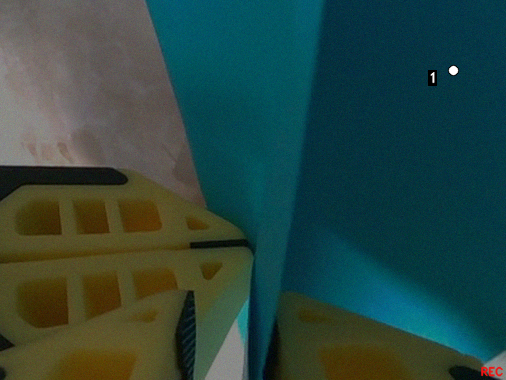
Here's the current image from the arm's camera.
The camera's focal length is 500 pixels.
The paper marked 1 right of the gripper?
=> yes
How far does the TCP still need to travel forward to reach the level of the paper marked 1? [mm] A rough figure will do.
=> 7
